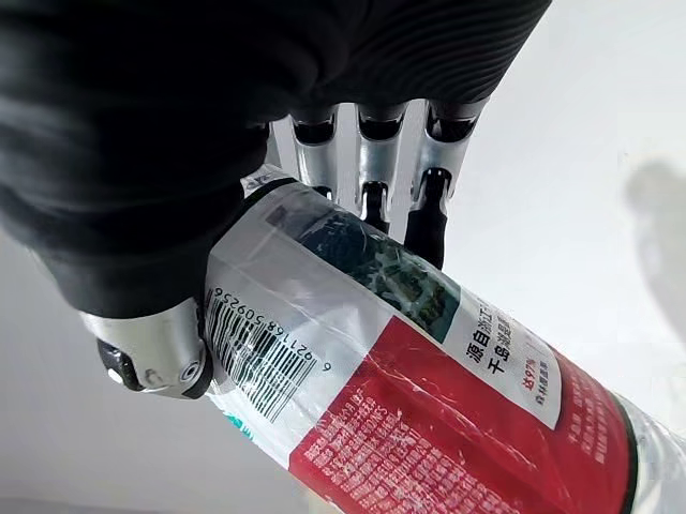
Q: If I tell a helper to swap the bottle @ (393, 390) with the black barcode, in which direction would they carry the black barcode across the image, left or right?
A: right
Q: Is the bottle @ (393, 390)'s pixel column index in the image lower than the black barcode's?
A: no
